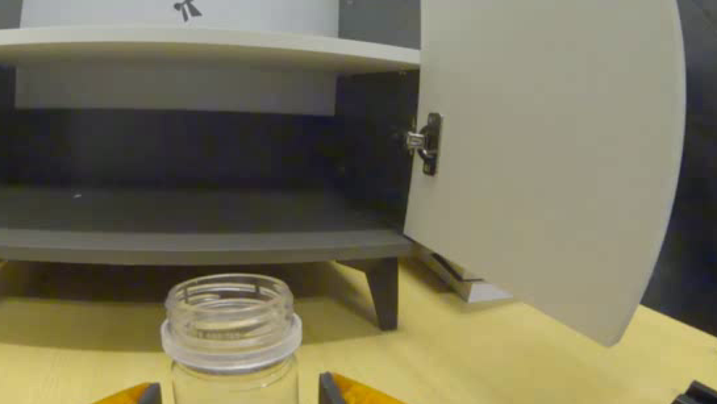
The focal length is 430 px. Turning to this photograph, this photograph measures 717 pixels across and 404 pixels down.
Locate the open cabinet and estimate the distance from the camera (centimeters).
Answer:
(174, 221), 41.7 centimeters

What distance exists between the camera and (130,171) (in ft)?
1.780

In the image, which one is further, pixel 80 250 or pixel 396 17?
pixel 396 17

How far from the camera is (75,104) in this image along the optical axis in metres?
0.472

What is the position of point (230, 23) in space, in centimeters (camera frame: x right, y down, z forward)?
(-18.4, -31.5, 57.4)

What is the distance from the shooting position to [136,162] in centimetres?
54.2

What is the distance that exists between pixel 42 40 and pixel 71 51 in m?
0.066

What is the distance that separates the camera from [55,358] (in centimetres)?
32.9

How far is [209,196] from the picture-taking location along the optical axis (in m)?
0.525

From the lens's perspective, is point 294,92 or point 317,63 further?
point 294,92

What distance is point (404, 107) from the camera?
44.9 cm

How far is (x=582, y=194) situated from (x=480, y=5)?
19.4 cm

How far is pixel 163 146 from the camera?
553 mm

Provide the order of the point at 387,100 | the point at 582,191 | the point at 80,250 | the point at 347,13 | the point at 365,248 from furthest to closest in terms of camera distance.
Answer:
the point at 347,13 → the point at 387,100 → the point at 365,248 → the point at 80,250 → the point at 582,191

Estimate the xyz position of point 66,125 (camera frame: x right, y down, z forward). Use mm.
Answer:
(-405, -120, 477)

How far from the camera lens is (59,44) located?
26.6 centimetres

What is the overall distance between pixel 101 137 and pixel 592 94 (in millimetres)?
585

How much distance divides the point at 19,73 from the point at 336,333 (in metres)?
0.590
